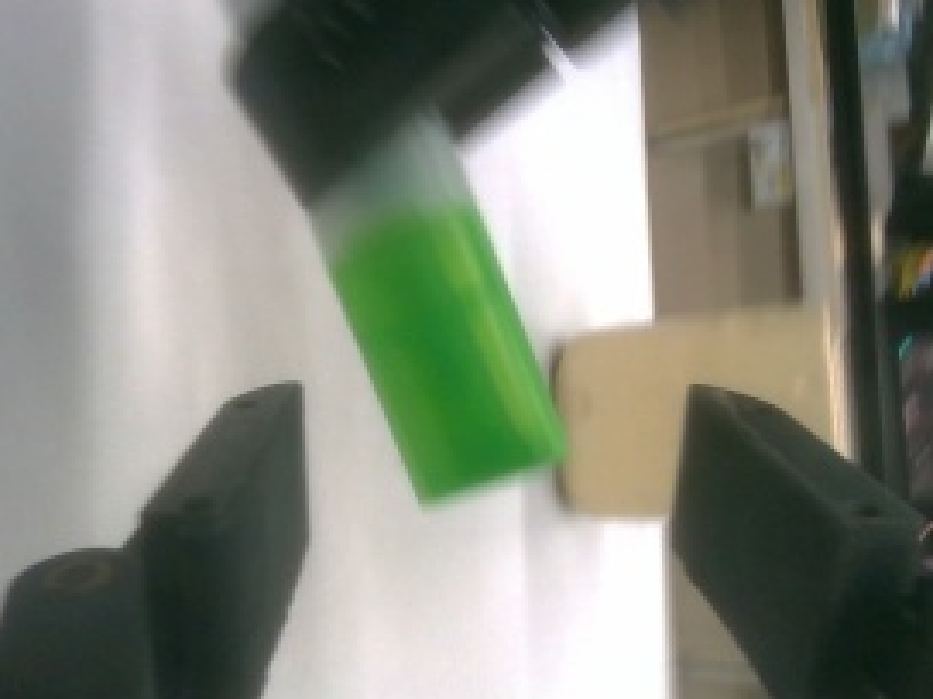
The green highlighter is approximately 0.9 inches in width.
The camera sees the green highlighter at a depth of 4.0 inches.
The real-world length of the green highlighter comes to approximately 1.9 inches.
